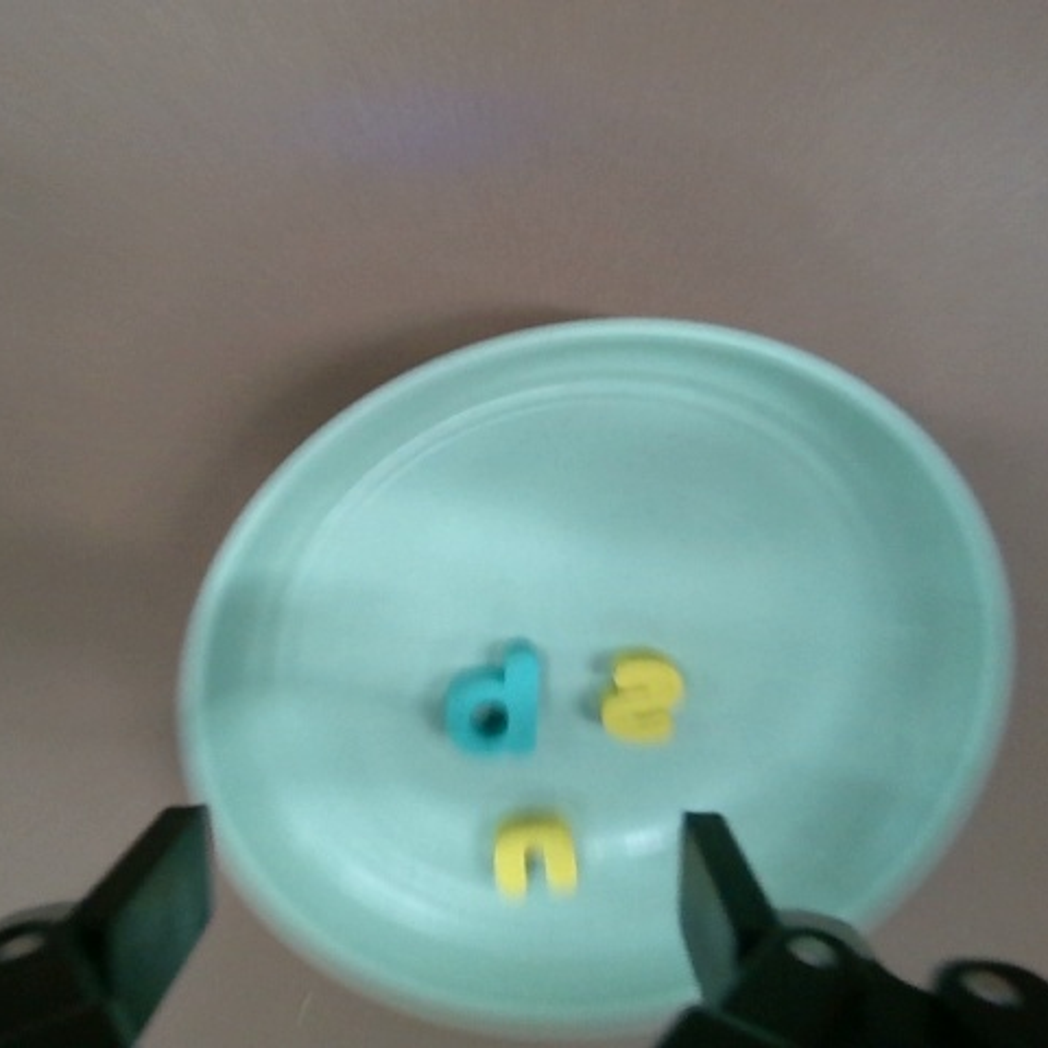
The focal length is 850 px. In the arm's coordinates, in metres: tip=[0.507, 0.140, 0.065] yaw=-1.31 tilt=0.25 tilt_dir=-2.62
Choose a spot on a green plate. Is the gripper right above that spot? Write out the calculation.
Green plate: at (350, 546)
Going straight down, the gripper lands at: (448, 677)
Gap right in the image ≈ -0.022 m
Gap up in the image ≈ 0.039 m
Image right, in the arm's axes = (cos(yaw), sin(yaw)) = (cos(-1.31), sin(-1.31)) = (0.258, -0.966)
Image up, in the arm's axes = (-sin(yaw), cos(yaw)) = (0.966, 0.258)
Move = gap right × image right + gap up × image up = -0.022 × (0.258, -0.966) + 0.039 × (0.966, 0.258) = (0.032, 0.031) m
Goal = tip + move = (0.507, 0.140) + (0.032, 0.031) = (0.539, 0.171) m
Length of the move = √(0.032² + 0.031²) = 0.045 m
Lined up (within 0.02 m)? 0.045 ≥ 0.02, so no
